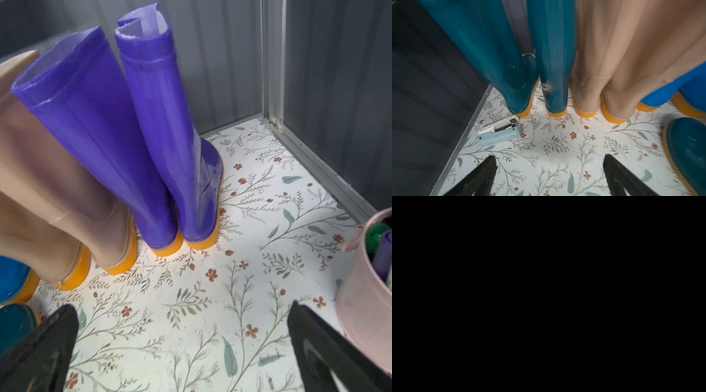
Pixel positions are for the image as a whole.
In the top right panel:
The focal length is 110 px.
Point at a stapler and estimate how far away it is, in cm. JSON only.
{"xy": [498, 131], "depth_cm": 26.6}
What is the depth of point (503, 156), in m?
0.259
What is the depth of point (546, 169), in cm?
23.6
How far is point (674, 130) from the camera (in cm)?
22.5
